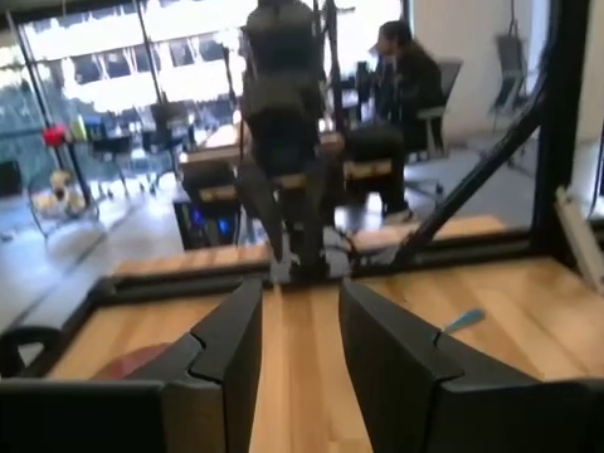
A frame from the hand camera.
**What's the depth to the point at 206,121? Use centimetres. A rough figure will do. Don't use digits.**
Four hundred forty-four centimetres.

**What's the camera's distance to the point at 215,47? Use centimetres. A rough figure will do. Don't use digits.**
Four hundred twenty-four centimetres.

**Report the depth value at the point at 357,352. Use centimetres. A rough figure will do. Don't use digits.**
Nine centimetres.

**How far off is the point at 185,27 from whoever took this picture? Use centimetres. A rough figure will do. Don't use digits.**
Four hundred thirteen centimetres.

